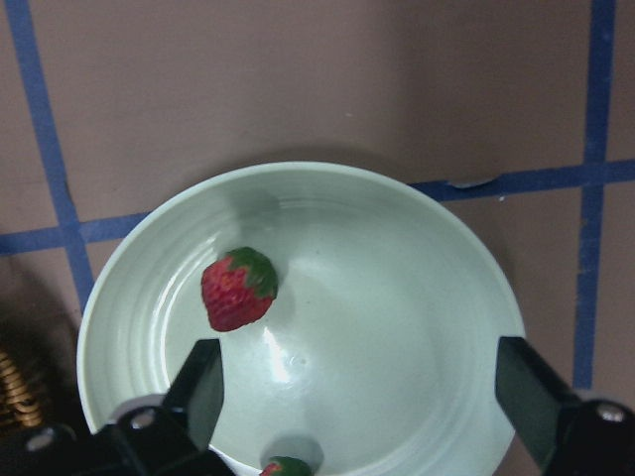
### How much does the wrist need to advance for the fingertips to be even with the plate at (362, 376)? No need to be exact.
Around 6 centimetres forward.

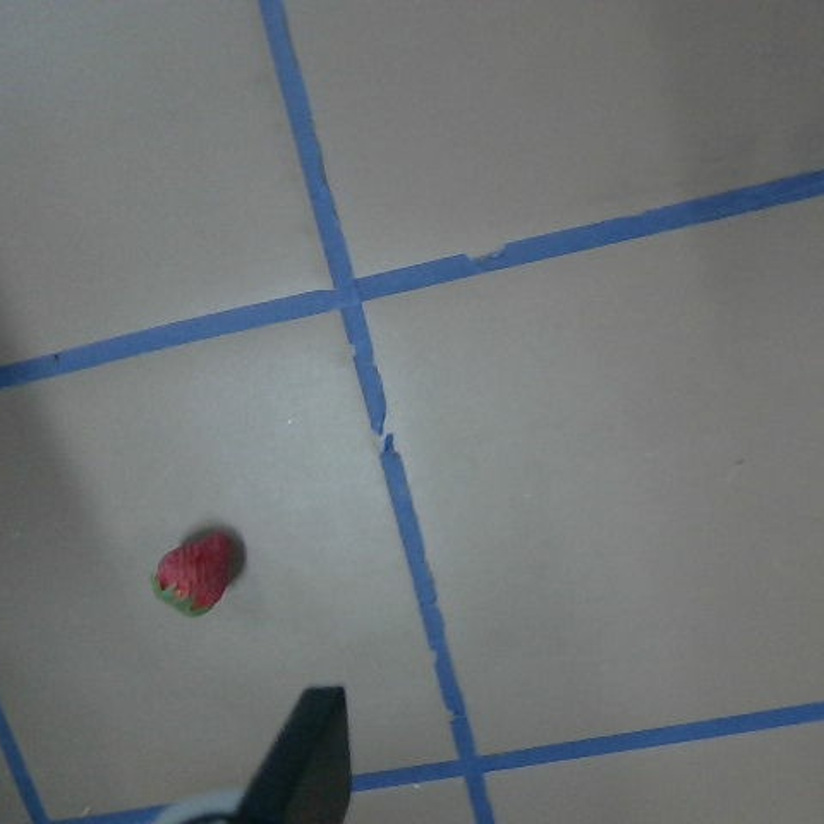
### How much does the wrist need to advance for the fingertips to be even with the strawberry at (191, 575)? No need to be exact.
Around 19 centimetres forward.

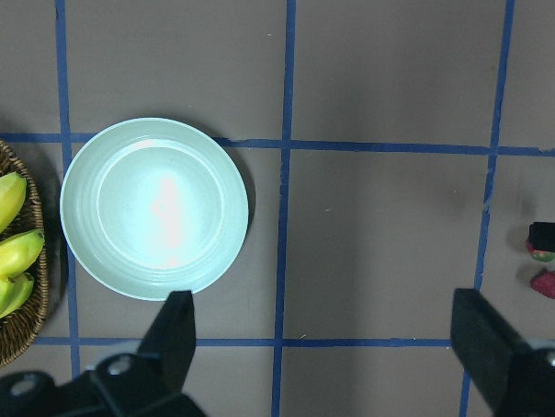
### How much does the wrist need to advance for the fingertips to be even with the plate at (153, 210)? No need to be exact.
Around 31 centimetres forward.

